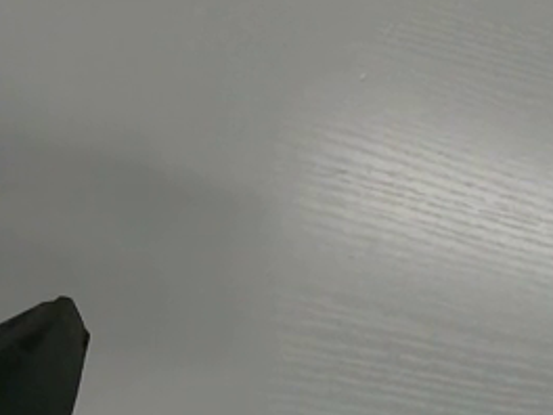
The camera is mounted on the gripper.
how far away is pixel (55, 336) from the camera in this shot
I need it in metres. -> about 0.144 metres
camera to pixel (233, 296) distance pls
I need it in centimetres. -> about 33.2 centimetres
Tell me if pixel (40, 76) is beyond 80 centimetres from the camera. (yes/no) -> no
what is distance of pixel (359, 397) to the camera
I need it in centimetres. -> about 34.1 centimetres
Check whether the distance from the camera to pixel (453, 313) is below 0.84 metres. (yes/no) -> yes
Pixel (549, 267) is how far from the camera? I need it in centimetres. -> about 34.7 centimetres
